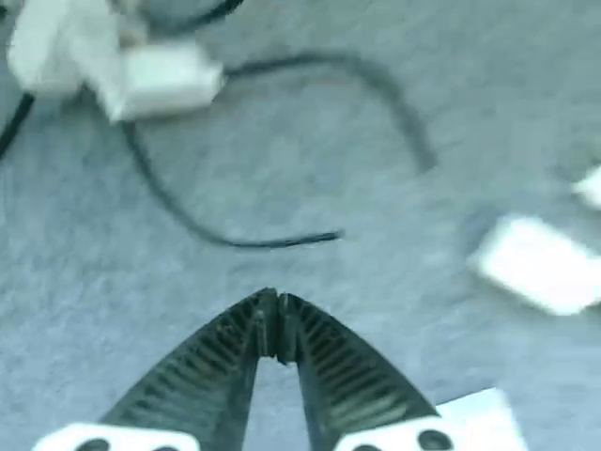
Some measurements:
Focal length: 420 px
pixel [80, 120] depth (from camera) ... 23.4 cm
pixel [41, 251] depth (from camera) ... 24.6 cm
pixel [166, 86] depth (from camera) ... 19.3 cm
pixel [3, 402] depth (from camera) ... 26.3 cm
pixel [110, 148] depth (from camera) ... 23.3 cm
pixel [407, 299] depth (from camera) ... 22.6 cm
